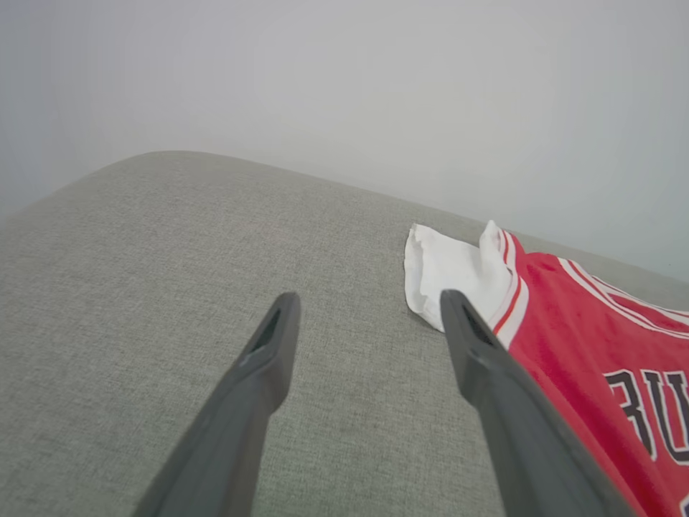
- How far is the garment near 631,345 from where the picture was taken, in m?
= 0.245
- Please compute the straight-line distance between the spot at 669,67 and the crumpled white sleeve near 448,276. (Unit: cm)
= 44.1
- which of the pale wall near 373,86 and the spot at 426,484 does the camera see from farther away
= pale wall near 373,86
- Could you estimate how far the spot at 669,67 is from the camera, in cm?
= 40.6
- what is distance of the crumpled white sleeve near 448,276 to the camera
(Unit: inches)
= 11.4
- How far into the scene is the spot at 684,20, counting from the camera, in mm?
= 376
